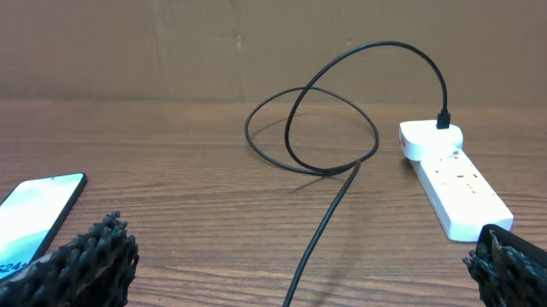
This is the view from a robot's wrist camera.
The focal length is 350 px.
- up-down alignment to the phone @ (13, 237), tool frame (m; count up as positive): -0.178
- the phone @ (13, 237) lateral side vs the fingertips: left
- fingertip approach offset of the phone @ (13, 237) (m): 0.181
